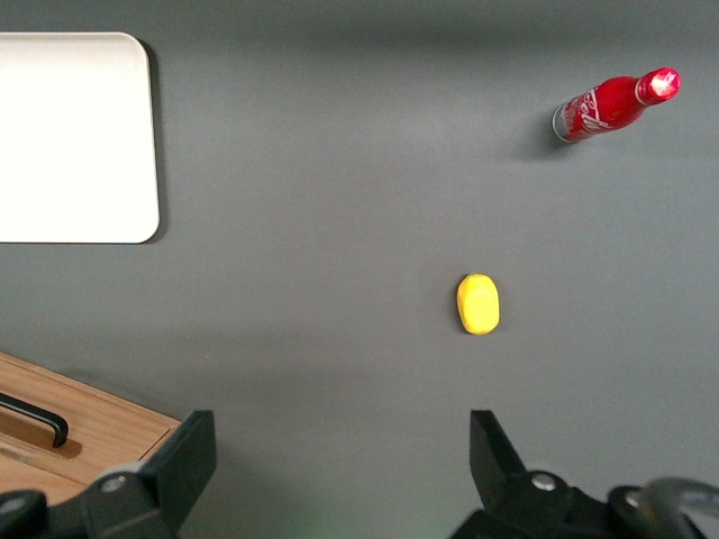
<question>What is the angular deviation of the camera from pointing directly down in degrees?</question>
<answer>9</answer>
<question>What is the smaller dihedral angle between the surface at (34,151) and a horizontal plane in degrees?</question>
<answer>1</answer>
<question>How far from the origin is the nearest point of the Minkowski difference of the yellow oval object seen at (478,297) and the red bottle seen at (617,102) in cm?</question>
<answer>19.0</answer>
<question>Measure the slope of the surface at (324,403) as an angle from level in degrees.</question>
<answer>0</answer>
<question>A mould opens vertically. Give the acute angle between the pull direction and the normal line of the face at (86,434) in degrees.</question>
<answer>85</answer>
